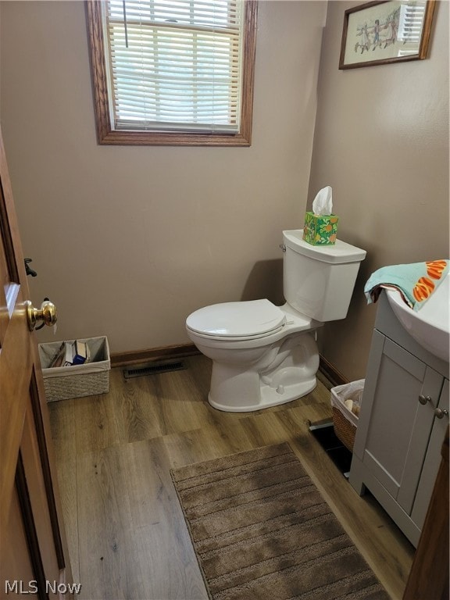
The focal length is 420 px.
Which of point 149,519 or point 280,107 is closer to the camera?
point 149,519

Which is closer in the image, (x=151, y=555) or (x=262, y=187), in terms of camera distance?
(x=151, y=555)

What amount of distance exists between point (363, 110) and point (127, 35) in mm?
1144

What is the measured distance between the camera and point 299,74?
2256 millimetres

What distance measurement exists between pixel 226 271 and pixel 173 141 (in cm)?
79

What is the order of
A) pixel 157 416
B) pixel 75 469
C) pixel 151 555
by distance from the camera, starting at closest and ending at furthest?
pixel 151 555 < pixel 75 469 < pixel 157 416

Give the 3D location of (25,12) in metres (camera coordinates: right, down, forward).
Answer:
(-0.84, -1.22, 1.79)

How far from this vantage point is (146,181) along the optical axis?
221cm

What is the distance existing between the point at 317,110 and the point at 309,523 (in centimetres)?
202

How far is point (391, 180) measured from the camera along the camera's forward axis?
1.83m

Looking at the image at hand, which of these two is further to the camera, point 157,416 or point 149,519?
point 157,416

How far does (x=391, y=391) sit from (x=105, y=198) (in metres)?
1.62

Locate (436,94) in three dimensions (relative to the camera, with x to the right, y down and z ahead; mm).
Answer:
(775, -755, 1558)

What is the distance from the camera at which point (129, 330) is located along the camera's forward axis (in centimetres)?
250

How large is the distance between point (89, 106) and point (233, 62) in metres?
0.76

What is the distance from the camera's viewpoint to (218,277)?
8.38ft

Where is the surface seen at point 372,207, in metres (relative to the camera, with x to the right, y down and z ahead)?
(0.68, -0.43, 1.97)

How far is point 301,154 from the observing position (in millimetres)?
2422

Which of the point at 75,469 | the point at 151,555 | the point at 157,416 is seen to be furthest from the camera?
the point at 157,416

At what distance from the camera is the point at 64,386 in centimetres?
220

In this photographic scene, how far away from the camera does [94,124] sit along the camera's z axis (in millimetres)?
2039

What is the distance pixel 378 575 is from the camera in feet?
4.66

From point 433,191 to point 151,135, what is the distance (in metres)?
1.34
